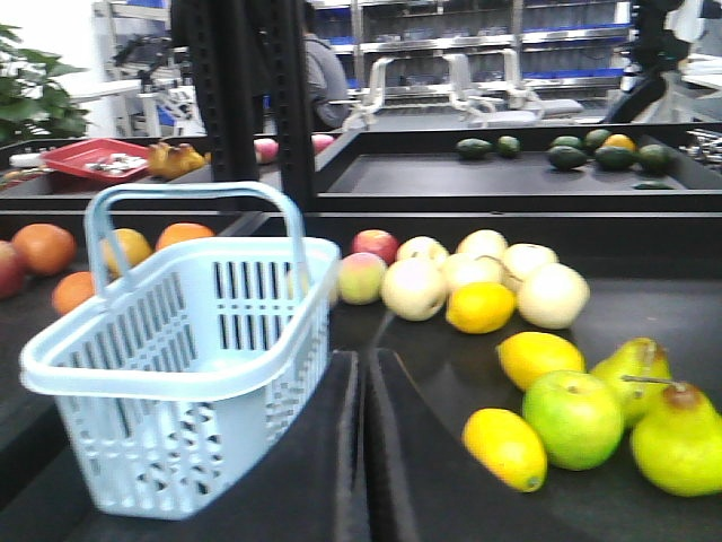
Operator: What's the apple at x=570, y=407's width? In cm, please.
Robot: 7.1
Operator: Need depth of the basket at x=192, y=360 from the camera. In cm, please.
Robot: 63.9
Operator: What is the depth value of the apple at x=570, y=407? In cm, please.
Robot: 45.9
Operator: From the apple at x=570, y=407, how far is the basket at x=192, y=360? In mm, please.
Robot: 404
